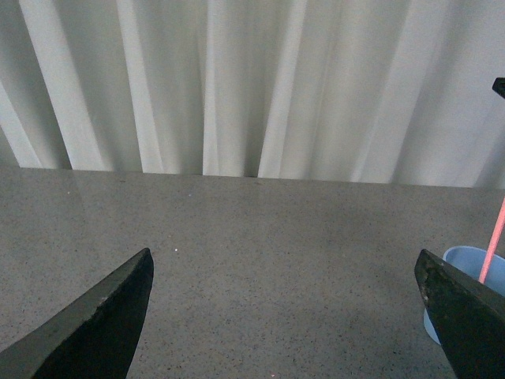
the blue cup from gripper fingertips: 34.9 cm
